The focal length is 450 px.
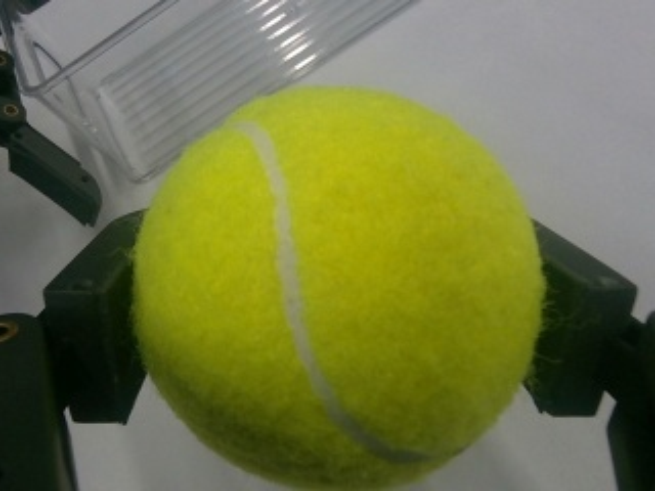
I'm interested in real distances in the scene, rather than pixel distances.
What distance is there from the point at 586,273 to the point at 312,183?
5.2 centimetres

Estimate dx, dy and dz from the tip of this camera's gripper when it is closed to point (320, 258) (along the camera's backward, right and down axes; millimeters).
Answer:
(56, 1, -7)

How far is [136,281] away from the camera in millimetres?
70

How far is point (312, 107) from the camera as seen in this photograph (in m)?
0.068

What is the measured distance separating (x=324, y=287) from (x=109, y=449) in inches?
6.58

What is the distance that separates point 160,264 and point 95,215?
0.127m

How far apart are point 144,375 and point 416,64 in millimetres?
194

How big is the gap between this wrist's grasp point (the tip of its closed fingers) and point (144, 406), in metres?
0.115

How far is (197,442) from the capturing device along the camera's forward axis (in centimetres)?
16.7

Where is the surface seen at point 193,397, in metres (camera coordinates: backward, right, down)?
(-0.061, -0.019, 0.021)

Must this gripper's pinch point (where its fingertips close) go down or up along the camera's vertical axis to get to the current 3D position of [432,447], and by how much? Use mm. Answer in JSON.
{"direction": "down", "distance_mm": 19}

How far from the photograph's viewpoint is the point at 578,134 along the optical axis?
0.609 ft

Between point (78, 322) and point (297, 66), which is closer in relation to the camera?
point (78, 322)

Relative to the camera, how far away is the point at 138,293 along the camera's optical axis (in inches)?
2.69

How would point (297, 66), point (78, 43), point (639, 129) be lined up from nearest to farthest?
point (639, 129) → point (297, 66) → point (78, 43)

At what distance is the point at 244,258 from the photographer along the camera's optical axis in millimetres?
58

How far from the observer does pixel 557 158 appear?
183mm

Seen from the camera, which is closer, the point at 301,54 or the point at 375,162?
the point at 375,162

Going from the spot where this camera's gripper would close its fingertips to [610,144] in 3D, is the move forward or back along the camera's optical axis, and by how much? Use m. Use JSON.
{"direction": "forward", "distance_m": 0.068}

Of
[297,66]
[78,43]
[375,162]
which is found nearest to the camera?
[375,162]

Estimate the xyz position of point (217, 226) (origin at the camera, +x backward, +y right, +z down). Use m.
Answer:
(-0.060, -0.015, -0.003)

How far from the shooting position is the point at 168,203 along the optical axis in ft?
0.217

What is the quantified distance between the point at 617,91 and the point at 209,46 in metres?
0.208

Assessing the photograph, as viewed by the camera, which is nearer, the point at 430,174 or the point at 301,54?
the point at 430,174

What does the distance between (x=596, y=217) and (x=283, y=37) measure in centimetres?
18.0

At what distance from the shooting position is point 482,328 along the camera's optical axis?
63mm

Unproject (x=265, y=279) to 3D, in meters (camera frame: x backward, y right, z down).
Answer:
(-0.057, -0.008, 0.004)
